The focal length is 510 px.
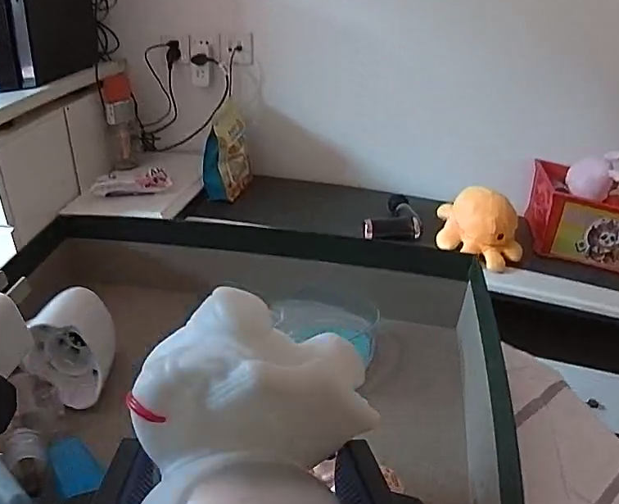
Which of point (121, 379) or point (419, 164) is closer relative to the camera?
point (121, 379)

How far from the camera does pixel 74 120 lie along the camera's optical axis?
1105mm

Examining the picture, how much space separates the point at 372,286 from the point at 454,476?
0.13 metres

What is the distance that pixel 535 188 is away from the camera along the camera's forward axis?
115.9 cm

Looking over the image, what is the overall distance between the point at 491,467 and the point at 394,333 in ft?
0.43

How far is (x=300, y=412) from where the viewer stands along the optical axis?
9.3 cm

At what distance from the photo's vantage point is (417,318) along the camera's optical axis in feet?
1.04

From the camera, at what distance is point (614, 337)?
99.2 centimetres

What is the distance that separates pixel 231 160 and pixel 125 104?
331mm

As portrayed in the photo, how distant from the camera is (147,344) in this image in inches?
11.38

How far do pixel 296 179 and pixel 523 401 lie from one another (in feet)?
3.71

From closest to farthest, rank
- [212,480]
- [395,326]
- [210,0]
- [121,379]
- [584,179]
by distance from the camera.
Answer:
[212,480]
[121,379]
[395,326]
[584,179]
[210,0]

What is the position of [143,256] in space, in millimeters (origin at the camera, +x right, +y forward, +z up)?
(-110, 326, -1)

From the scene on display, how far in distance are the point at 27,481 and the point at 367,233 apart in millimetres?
934

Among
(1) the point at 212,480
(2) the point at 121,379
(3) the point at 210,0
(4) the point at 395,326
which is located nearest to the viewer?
(1) the point at 212,480

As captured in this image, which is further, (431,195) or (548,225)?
(431,195)

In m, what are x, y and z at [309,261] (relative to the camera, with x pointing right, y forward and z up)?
(0.000, 0.312, -0.006)

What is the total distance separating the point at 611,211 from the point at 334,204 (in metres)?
0.66

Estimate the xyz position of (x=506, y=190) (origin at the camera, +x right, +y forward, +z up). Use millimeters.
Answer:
(512, 1239, 170)

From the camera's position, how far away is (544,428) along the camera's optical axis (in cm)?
24.7

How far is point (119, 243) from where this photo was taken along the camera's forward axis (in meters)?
0.32

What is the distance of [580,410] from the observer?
260 mm
